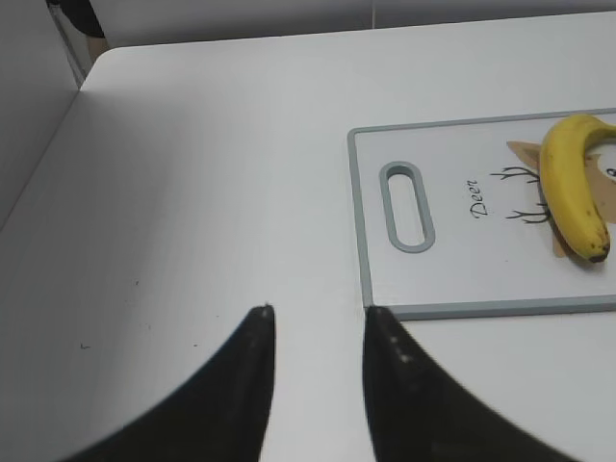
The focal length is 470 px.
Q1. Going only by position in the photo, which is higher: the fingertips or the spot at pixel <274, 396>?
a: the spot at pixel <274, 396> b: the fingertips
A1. b: the fingertips

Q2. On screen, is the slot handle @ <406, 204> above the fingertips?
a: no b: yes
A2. b: yes

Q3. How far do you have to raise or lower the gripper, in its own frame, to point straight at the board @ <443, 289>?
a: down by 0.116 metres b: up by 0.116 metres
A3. a: down by 0.116 metres

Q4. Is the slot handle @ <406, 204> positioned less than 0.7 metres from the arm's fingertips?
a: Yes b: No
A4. a: Yes

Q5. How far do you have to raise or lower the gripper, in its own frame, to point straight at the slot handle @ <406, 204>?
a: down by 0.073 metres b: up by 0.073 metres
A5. a: down by 0.073 metres

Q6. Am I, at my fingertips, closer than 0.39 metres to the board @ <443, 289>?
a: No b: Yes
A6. b: Yes

